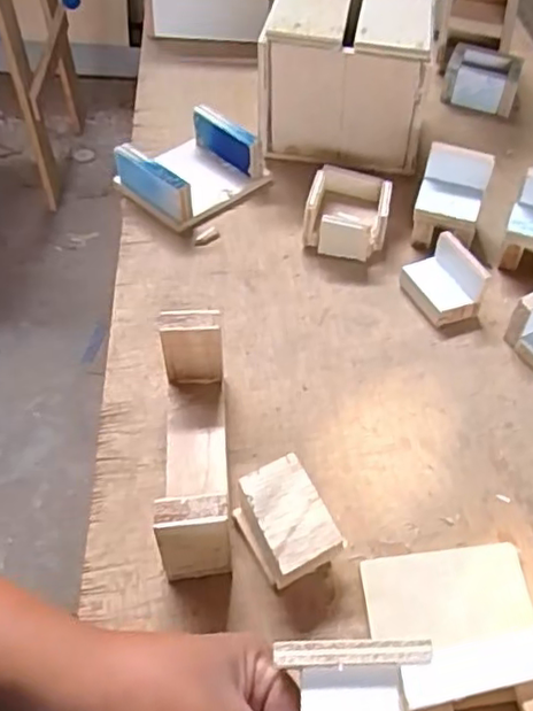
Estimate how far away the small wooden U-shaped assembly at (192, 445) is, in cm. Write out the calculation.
Opposite edges: (183, 309), (193, 579)
Real size ≈ 17.5 cm
Size in the image = √((193 - 183)² + (579 - 309)²) = 270 px
Focal length ≈ 690 px
Depth = focal length × real size / size in the image = 690 × 17.5 / 270 = 44.7 cm
